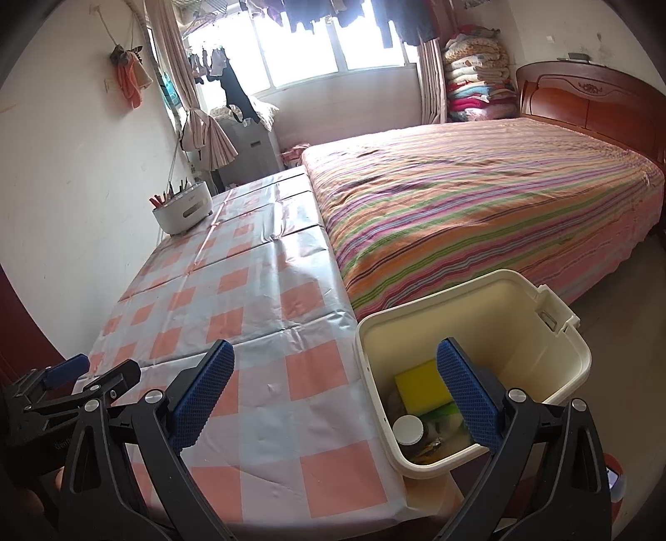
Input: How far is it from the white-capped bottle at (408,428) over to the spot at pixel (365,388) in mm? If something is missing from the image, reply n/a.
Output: 65 mm
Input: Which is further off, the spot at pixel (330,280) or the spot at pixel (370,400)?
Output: The spot at pixel (330,280) is the farther one.
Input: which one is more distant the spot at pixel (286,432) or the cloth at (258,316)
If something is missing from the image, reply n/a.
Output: The cloth at (258,316) is further away.
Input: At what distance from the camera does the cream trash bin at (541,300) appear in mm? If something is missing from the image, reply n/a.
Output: Around 219 mm.
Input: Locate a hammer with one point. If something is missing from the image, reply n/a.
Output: n/a
